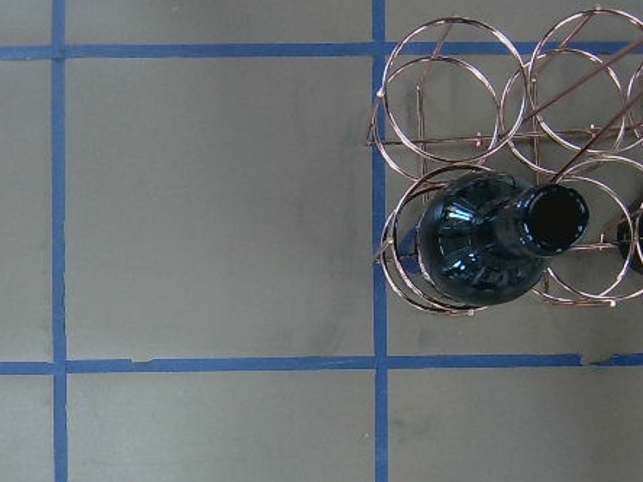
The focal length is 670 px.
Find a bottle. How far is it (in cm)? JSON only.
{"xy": [491, 230], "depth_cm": 31.0}
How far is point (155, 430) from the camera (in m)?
0.512
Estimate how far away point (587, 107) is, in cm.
51.4
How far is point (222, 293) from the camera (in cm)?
51.1
